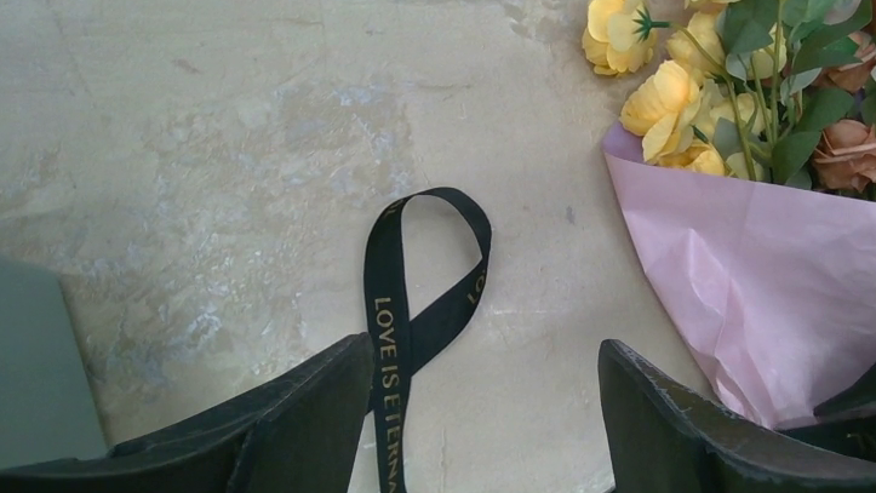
### What's the camera's distance to the pink paper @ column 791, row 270? No need to be exact.
27 centimetres

### Tell me the sideways offset of the pink paper relative to the end effector. No need to be exact.
Right by 16 centimetres

